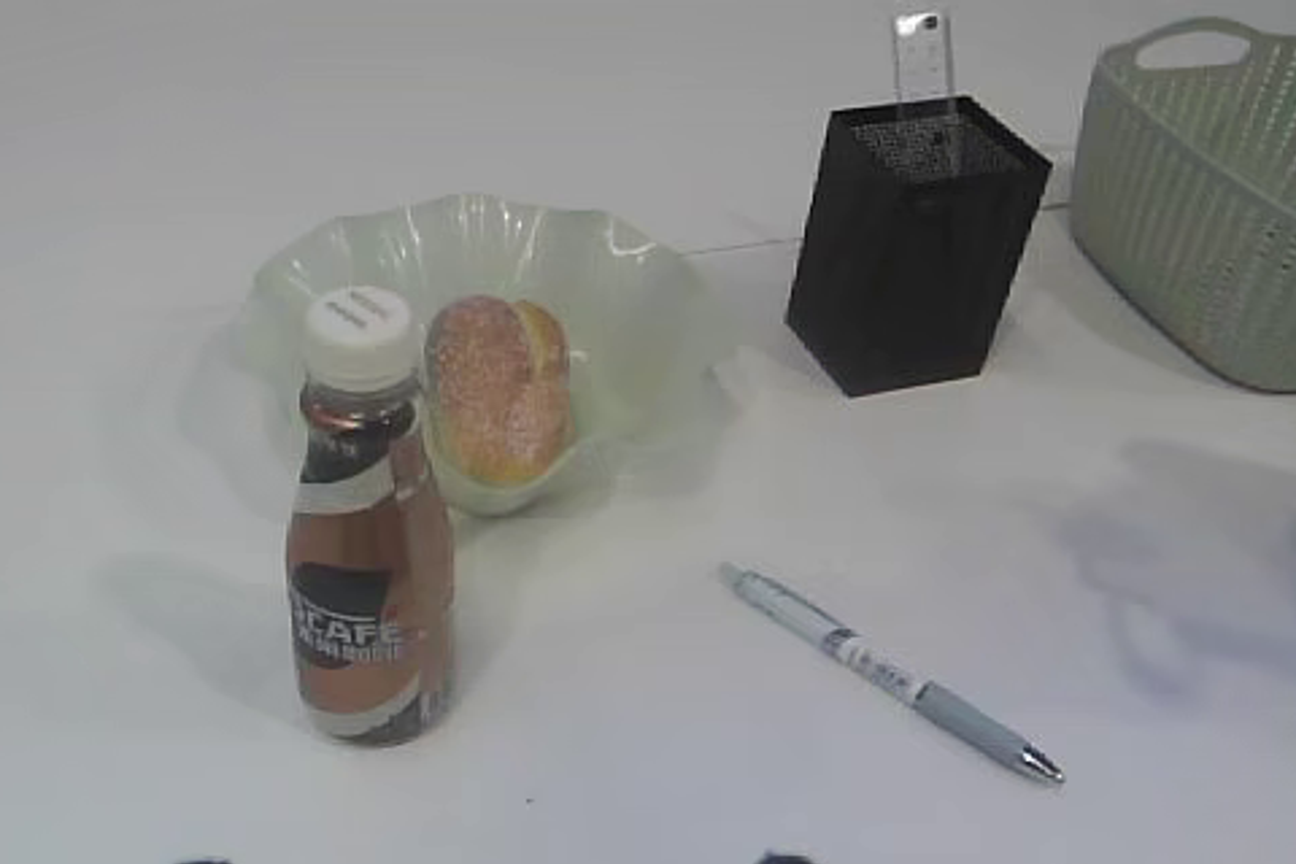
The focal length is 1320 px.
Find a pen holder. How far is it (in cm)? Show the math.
Location: (927, 187)
Edge pixels: (885, 389), (948, 102)
Span in pixels = √((948 - 885)² + (389 - 102)²) = 294 px
True span ≈ 13.1 cm
Distance = focal length · true span / span in pixels = 1320 · 13.1 / 294 = 58.8 cm
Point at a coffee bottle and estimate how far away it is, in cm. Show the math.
Location: (368, 533)
Edge pixels: (292, 515), (446, 515)
Span in pixels = 446 - 292 = 154 px
True span ≈ 4.9 cm
Distance = focal length · true span / span in pixels = 1320 · 4.9 / 154 = 42.0 cm
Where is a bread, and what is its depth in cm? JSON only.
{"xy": [495, 352], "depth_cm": 55.0}
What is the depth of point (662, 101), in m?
0.868
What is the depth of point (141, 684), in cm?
50.1
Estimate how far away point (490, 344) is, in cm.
55.2
